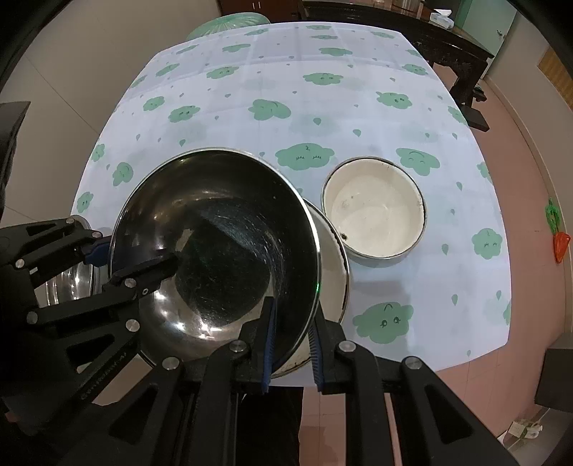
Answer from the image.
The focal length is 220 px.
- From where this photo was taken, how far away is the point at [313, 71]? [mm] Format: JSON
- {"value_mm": 305}
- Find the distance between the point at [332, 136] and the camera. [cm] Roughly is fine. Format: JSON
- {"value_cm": 27}
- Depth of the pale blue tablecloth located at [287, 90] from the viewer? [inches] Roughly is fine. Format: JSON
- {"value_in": 12}
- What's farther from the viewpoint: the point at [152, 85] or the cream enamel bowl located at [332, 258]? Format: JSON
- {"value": "point at [152, 85]"}
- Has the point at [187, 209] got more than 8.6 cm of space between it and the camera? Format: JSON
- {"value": true}
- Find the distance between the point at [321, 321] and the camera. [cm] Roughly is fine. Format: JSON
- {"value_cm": 9}
